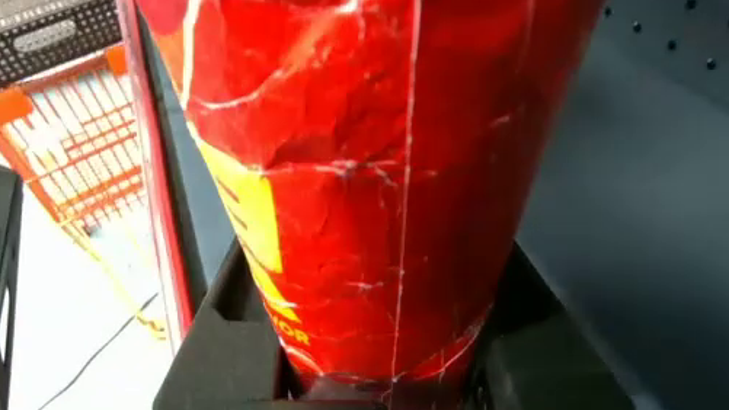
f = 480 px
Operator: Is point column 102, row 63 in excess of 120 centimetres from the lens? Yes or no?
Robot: no
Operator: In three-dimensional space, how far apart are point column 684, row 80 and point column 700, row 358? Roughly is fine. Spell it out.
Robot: seventeen centimetres
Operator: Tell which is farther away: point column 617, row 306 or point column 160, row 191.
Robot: point column 160, row 191
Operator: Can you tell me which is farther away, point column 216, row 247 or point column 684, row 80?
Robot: point column 684, row 80
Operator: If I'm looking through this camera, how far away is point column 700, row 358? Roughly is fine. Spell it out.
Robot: twenty-one centimetres
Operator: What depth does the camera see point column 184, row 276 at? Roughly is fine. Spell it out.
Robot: twenty-two centimetres
